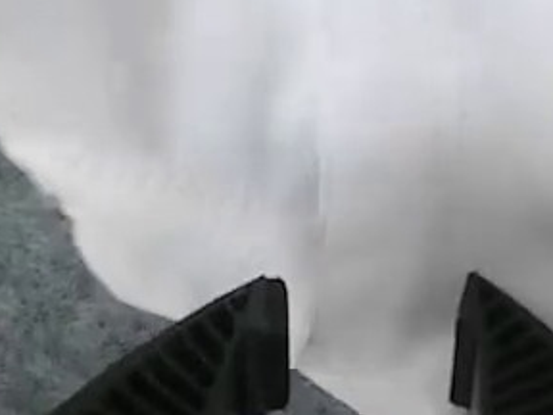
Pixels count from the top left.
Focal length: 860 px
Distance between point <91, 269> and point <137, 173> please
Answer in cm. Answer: 1.9cm
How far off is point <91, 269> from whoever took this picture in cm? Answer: 14.0cm
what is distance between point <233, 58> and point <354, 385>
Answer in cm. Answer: 6.1cm
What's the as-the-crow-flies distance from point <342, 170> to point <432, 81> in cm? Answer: 1.8cm
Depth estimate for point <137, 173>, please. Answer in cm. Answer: 13.2cm
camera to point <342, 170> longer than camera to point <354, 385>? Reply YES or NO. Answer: NO
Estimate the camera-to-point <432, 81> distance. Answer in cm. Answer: 11.9cm
